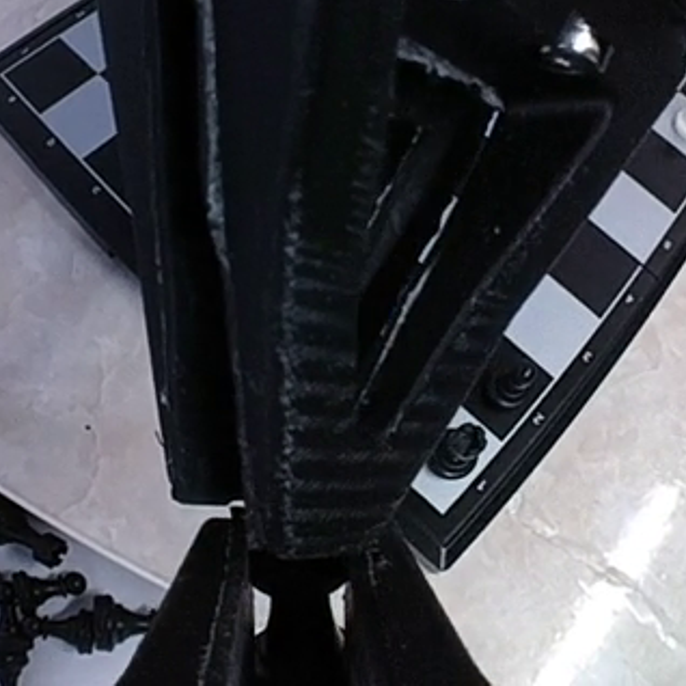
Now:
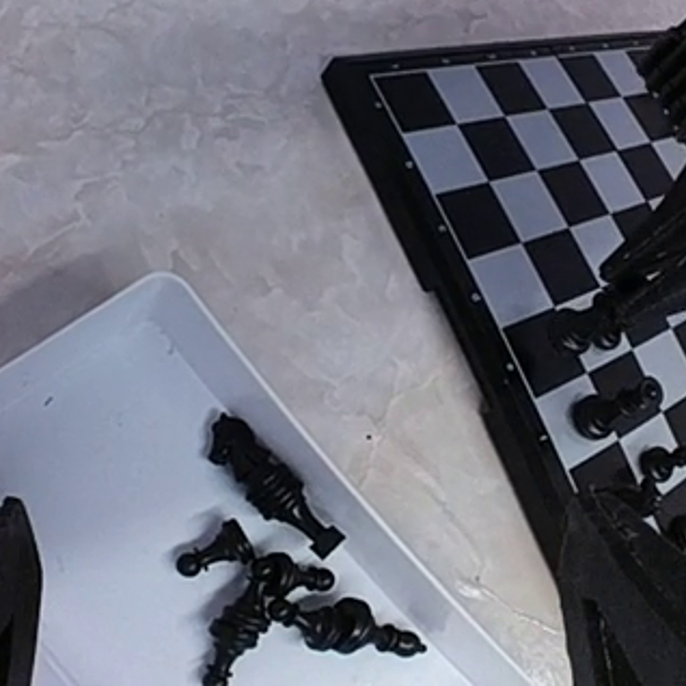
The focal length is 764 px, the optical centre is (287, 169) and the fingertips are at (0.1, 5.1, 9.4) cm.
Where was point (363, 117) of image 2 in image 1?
[6, 116]
